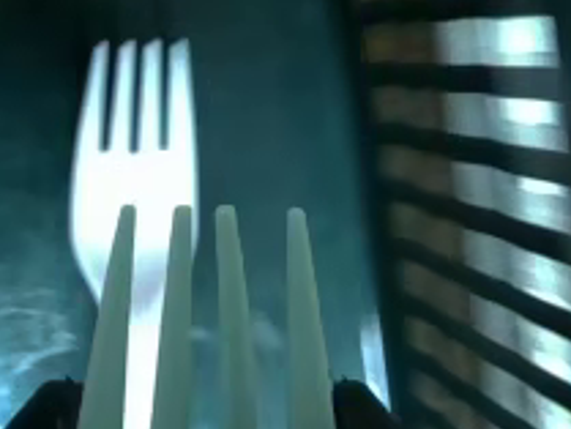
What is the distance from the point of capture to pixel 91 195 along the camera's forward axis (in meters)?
0.170

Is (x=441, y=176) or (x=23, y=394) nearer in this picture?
(x=441, y=176)

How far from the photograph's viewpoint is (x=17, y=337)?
185 millimetres

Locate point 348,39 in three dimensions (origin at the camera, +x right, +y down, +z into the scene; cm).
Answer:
(1.3, -3.7, 18.6)

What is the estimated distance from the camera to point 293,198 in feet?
0.640

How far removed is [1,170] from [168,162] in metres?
0.036

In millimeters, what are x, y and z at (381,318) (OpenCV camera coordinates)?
(20, 23, 204)

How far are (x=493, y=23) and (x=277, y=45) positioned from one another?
60 mm

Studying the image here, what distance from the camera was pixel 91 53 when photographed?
177 millimetres

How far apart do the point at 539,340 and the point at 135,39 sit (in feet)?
0.312

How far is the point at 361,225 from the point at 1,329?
8.0cm

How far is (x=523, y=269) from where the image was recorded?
14.7cm

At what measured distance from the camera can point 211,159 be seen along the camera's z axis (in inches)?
7.42

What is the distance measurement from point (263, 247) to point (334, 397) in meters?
0.101

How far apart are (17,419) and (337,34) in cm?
12.3

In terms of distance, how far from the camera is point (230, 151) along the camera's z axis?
189mm

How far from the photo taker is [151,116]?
172mm

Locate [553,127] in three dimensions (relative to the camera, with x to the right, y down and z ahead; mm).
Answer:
(38, -13, 131)

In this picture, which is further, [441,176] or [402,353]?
[402,353]

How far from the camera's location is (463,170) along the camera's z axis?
157 mm
